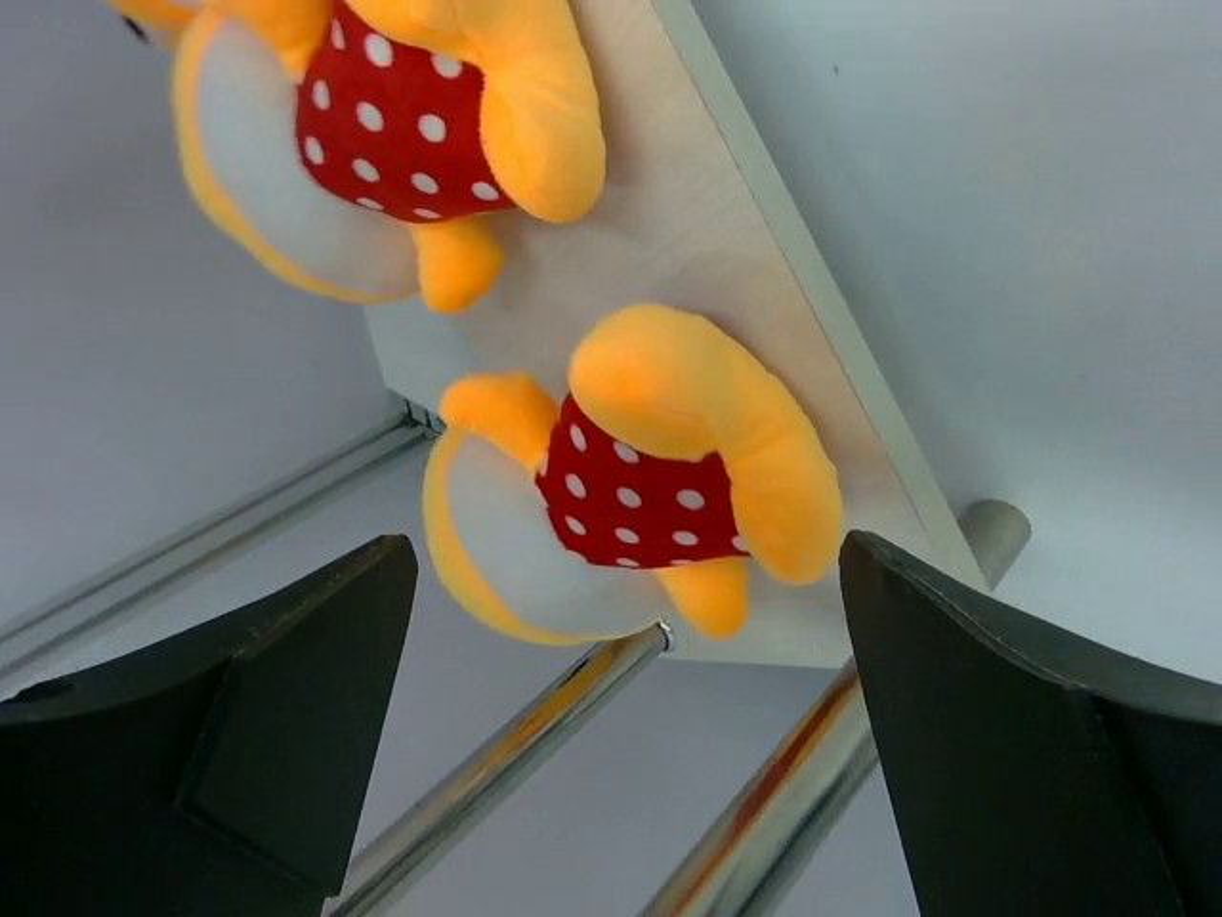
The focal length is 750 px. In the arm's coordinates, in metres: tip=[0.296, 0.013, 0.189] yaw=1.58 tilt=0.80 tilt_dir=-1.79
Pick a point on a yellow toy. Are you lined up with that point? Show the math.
Yellow toy: pixel (354, 132)
Where the gripper would land if it went straight down: (1009, 270)
Offset right in the picture ≈ -0.154 m
Offset up in the picture ≈ 0.041 m
Picture right, in the arm's axes = (cos(yaw), sin(yaw)) = (cos(1.58), sin(1.58)) = (-0.009, 1.000)
Picture up, in the arm's axes = (-sin(yaw), cos(yaw)) = (-1.000, -0.009)
Move = offset right × picture right + offset up × picture up = -0.154 × (-0.009, 1.000) + 0.041 × (-1.000, -0.009) = (-0.040, -0.154) m
New position = tip + move = (0.296, 0.013) + (-0.040, -0.154) = (0.256, -0.141) m
Length of the move = √((-0.040)² + (-0.154)²) = 0.159 m
Lined up (within 0.02 m)? 0.159 ≥ 0.02, so no
